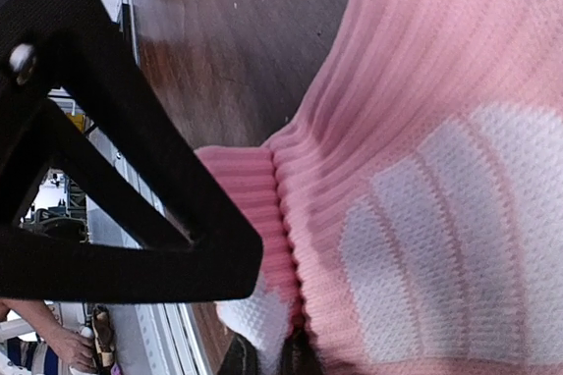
- Should the jaws be shifted right to match up with the pink fabric located at (x=422, y=160)?
- Yes
- distance camera the pink fabric located at (x=422, y=160)
- 56 millimeters
- Am I supposed to move up or down in my camera frame to point at the pink fabric located at (x=422, y=160)?
- Up
